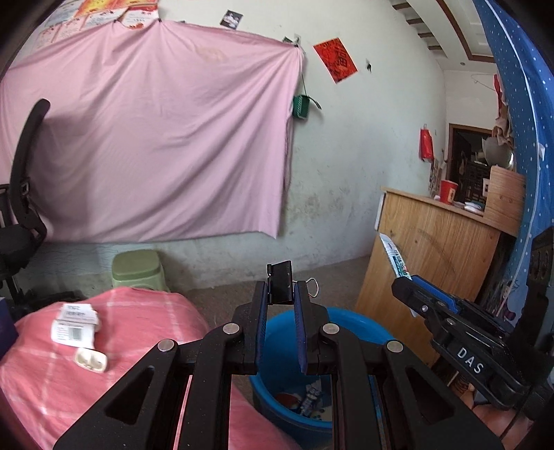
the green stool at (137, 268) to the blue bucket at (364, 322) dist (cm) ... 79.8
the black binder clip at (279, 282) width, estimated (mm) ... 15
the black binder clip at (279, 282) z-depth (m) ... 0.122
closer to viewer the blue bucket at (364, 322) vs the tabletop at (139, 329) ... tabletop
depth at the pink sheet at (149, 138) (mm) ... 720
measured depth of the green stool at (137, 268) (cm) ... 70.0
